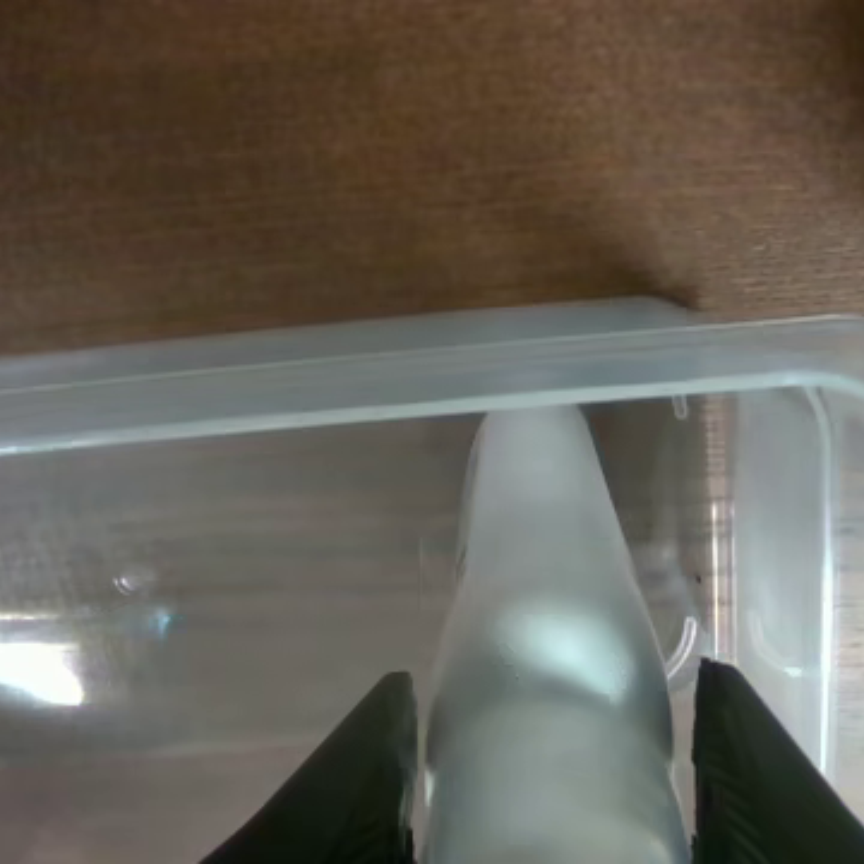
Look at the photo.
the container at 114,543 side relative to gripper (left/right) - left
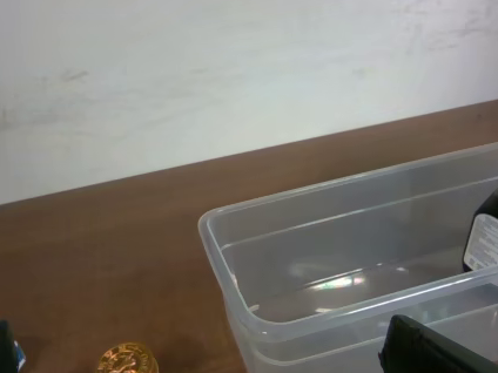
the container at 336,251 side relative to gripper (left/right) - right
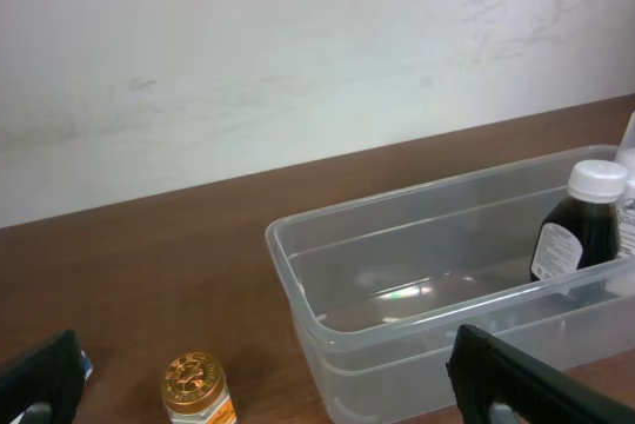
the jar side relative to gripper (left/right) - left
